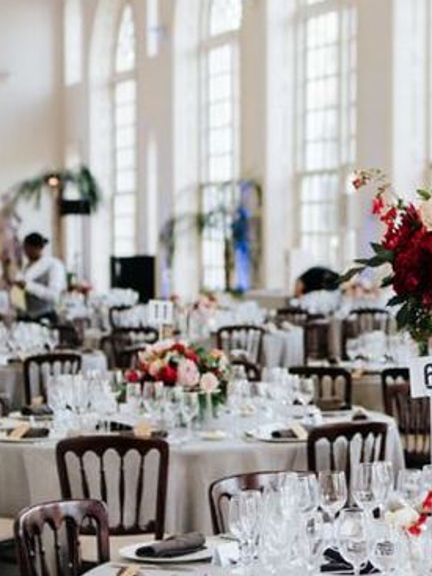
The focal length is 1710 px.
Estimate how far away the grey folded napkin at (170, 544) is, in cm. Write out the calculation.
Endpoints: (135, 554), (205, 540)
Actual span ≈ 18.5 cm
Span in the image = √((205 - 135)² + (554 - 540)²) = 71 px
Distance from the camera = focal length × actual span / span in the image = 1710 × 18.5 / 71 = 445.6 cm
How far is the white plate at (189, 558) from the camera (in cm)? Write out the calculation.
Endpoints: (119, 553), (212, 553)
Actual span ≈ 24.3 cm
Span in the image = 212 - 119 = 93 px
Distance from the camera = focal length × actual span / span in the image = 1710 × 24.3 / 93 = 446.8 cm
